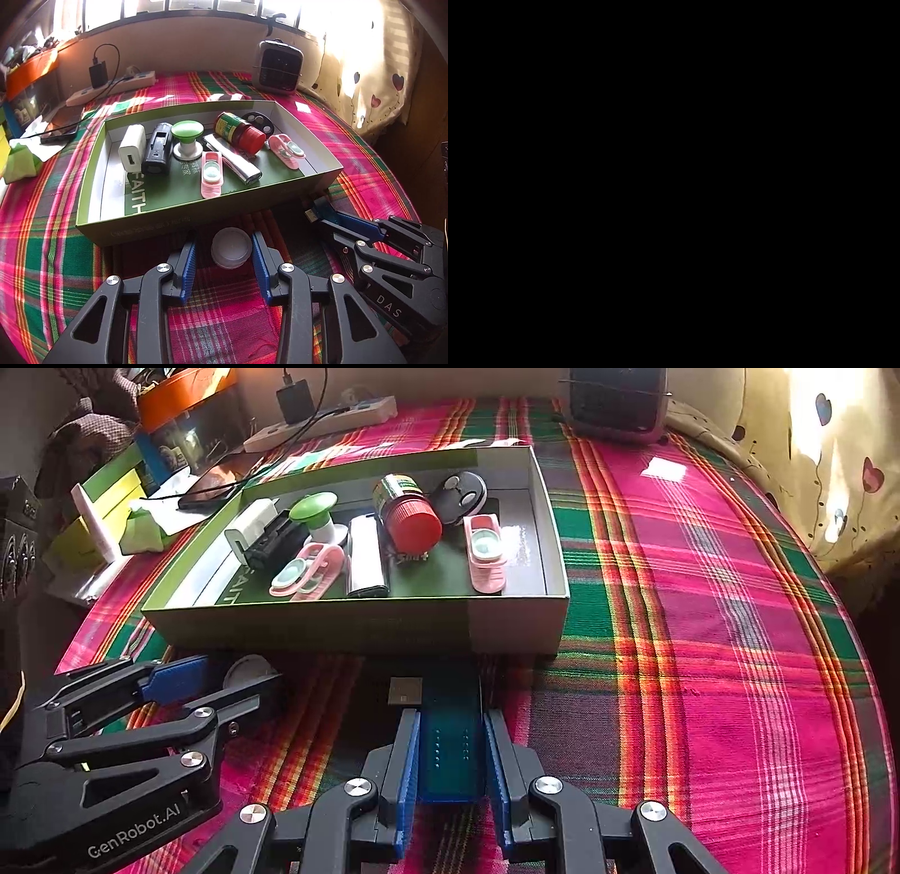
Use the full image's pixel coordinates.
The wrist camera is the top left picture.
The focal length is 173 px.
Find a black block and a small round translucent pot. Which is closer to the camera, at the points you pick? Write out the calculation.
Black block: pixel (158, 149), depth ≈ 15.6 cm
Small round translucent pot: pixel (232, 248), depth ≈ 11.1 cm
Comparison: 11.1 < 15.6
Closer to the camera: small round translucent pot
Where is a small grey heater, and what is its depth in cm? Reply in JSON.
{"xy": [280, 67], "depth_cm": 30.8}
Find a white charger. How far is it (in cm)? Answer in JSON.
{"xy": [132, 151], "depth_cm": 14.1}
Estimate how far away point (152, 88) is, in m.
0.323
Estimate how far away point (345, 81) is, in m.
0.385
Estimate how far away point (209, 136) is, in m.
0.192
